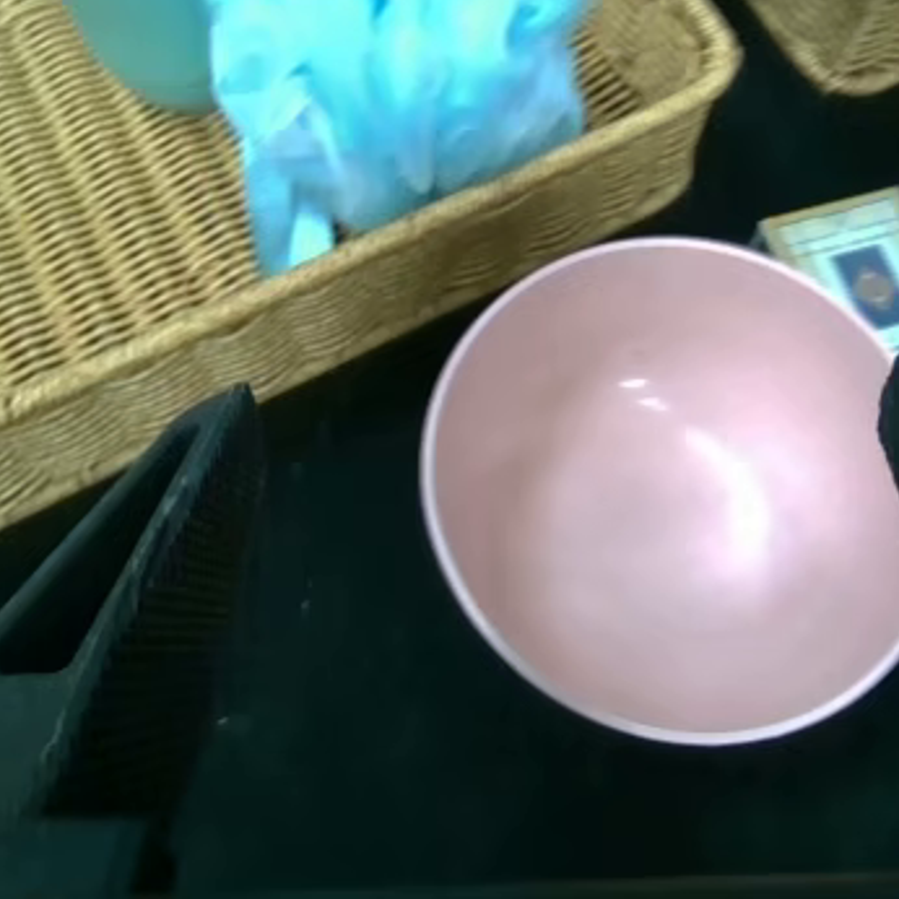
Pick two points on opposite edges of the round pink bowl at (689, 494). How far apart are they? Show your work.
Physical span ≈ 14.7 cm
Edge pixels: (622, 241), (717, 744)
Apparent span = √((717 − 622)² + (744 − 241)²) = 512 px
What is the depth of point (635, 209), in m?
0.340
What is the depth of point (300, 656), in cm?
28.2
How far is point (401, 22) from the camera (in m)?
0.243
